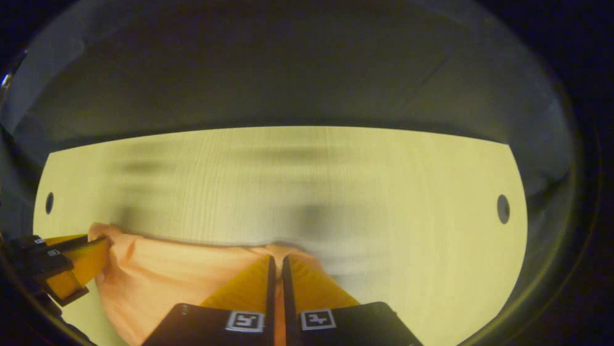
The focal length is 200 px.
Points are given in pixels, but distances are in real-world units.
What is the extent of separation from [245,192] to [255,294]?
14.6 cm

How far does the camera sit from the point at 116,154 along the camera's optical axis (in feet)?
0.725

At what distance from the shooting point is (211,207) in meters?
0.203

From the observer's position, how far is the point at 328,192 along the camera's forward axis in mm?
224

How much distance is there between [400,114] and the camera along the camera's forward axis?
0.242 m

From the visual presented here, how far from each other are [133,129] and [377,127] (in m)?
0.375

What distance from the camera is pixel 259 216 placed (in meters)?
0.204

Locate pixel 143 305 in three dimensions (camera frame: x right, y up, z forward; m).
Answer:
(-0.189, -0.186, 0.123)

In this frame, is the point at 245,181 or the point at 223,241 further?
the point at 245,181

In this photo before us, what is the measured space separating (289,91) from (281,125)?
0.073 meters

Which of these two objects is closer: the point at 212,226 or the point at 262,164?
the point at 212,226

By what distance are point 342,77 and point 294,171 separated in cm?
13.2

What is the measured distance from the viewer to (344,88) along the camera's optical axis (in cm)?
19.7

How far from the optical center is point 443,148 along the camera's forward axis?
0.267 m

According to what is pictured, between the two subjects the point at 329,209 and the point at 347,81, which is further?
the point at 329,209

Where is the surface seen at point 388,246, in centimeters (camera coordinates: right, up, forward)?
(9.4, -9.1, 19.8)

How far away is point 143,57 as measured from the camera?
0.106 m

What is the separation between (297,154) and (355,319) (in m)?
0.211

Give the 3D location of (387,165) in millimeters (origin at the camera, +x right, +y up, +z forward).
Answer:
(106, 11, 246)

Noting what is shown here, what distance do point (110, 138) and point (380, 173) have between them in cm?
44.9

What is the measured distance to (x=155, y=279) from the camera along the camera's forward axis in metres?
0.144
